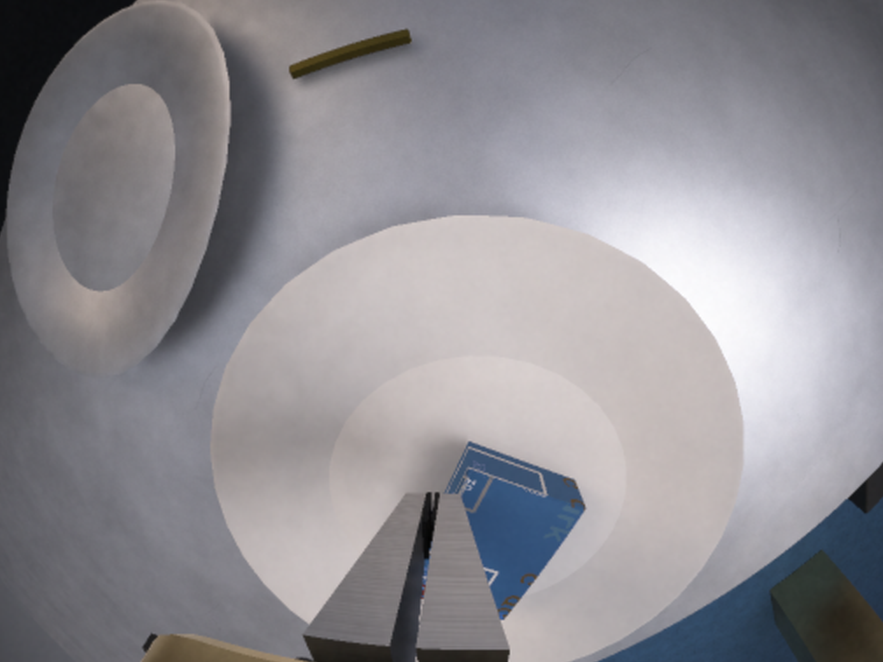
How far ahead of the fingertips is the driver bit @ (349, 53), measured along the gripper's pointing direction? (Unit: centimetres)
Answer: 3.0
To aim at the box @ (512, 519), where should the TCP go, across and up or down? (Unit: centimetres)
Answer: right 2.9 / down 1.1
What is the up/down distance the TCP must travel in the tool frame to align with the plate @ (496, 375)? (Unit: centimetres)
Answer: up 3.9
